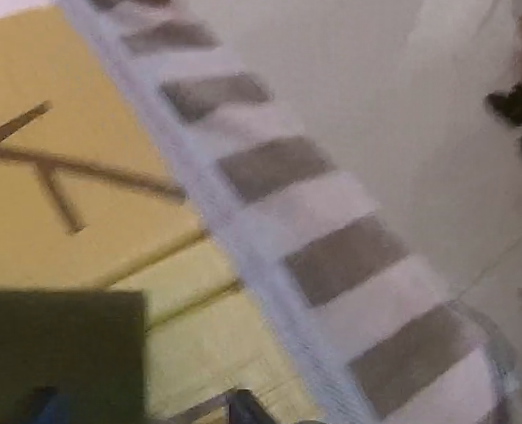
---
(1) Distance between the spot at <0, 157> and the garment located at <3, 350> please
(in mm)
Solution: about 99 mm
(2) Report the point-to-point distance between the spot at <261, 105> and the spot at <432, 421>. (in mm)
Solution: about 174 mm
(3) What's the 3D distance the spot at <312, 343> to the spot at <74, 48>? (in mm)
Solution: about 176 mm
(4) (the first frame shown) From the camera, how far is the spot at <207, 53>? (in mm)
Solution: about 296 mm
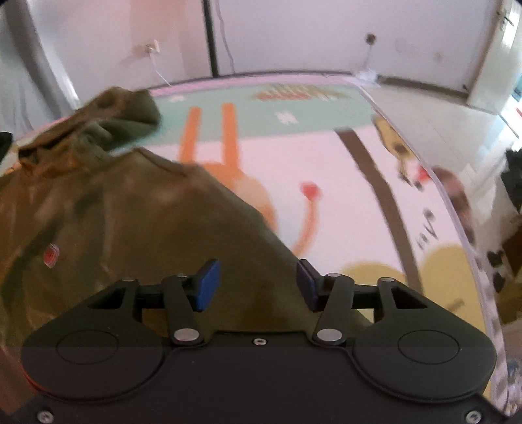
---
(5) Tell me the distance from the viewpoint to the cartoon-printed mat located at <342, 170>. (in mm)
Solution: about 287 mm
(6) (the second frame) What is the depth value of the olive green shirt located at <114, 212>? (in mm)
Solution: about 208 mm
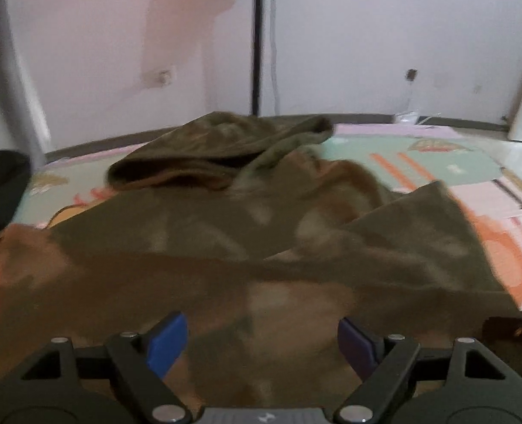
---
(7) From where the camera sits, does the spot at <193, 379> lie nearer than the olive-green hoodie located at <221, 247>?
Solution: yes
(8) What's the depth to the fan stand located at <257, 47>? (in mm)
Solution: about 1032 mm
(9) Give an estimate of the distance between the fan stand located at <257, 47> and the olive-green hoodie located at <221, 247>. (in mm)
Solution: about 959 mm
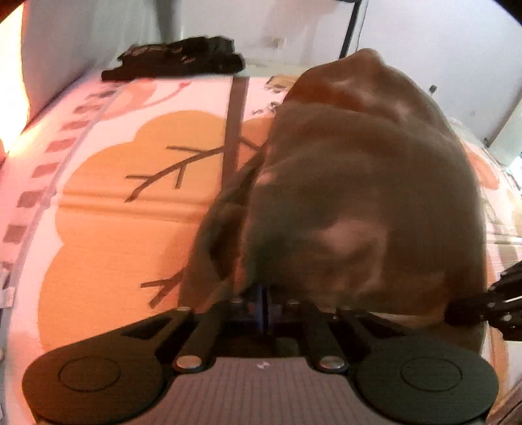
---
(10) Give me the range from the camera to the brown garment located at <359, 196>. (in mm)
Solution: about 150 mm
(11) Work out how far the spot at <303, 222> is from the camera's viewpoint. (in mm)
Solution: about 144 mm
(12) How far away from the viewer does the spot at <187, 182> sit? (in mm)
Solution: about 225 mm
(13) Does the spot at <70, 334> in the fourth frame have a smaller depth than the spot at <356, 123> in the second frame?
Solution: yes
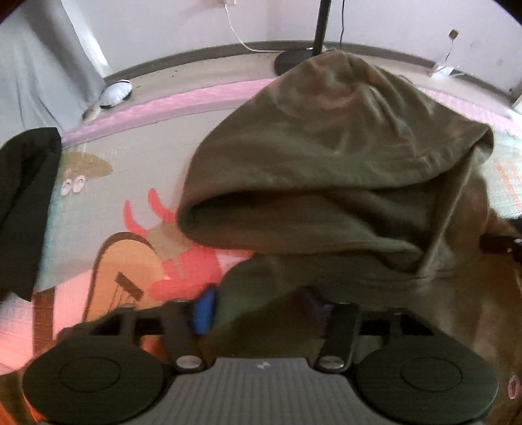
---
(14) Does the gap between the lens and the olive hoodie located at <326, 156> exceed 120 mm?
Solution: yes
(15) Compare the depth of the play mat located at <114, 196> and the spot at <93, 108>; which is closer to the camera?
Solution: the play mat located at <114, 196>
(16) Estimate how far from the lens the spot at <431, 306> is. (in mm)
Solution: about 133 mm
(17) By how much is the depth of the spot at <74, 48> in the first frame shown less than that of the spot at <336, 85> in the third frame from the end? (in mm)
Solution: 1177 mm
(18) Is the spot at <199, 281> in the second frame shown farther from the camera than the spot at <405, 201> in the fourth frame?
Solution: no
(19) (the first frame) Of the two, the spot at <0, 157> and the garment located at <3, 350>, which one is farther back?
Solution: the spot at <0, 157>
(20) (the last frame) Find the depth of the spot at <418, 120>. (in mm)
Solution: about 195 mm
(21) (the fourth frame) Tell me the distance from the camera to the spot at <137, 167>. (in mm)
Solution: about 220 mm
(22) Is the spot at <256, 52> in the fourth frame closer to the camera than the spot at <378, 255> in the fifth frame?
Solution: no
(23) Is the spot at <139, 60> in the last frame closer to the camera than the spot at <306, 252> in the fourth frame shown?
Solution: no
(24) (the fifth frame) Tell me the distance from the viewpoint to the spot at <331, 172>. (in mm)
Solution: about 152 mm
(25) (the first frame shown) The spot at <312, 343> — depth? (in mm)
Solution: about 195 mm
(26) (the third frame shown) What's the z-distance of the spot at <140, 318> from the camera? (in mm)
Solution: about 225 mm
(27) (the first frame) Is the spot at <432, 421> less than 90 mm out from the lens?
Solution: no
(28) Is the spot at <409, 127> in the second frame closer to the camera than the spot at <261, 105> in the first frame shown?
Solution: no
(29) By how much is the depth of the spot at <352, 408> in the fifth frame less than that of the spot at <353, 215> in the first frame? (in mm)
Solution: 216 mm
